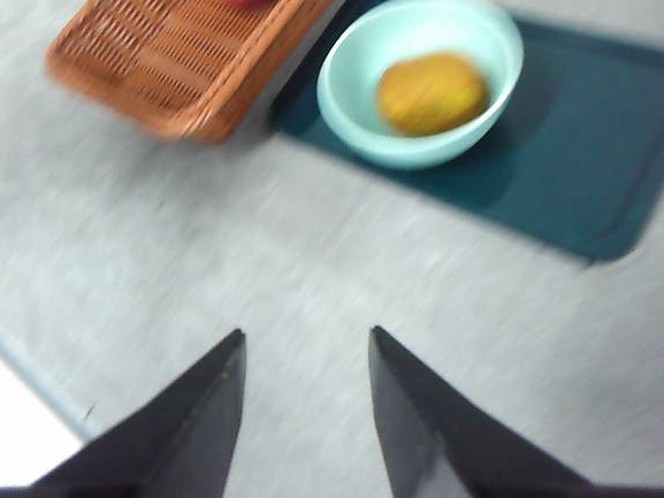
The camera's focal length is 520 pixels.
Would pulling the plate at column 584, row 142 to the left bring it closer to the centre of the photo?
yes
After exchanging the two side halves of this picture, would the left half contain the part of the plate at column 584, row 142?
yes
